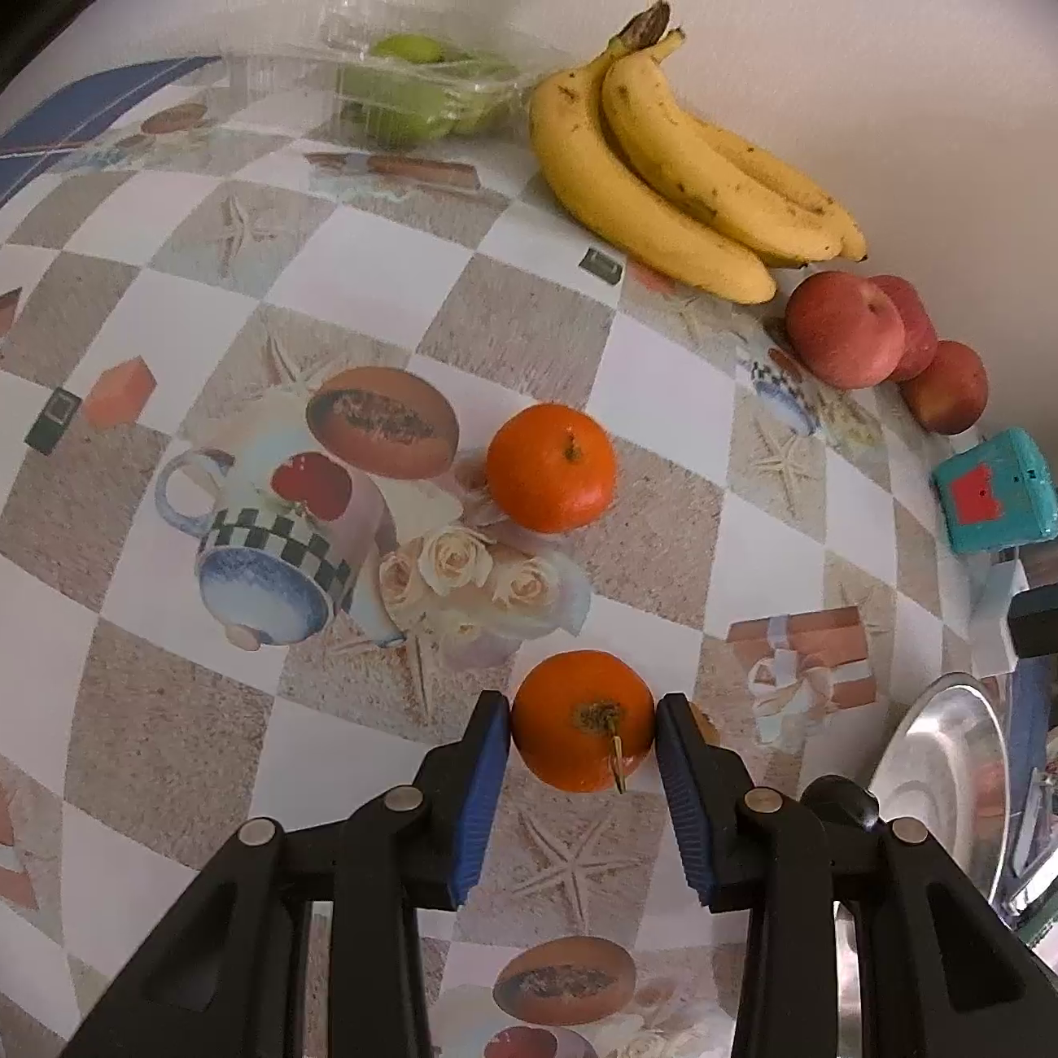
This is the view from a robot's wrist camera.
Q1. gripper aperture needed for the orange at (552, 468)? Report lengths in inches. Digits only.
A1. 1.5

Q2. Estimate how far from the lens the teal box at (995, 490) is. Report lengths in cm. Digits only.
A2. 25.6

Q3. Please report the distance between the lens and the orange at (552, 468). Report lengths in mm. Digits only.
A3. 138

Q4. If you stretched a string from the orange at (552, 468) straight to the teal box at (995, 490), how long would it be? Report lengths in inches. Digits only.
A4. 12.8

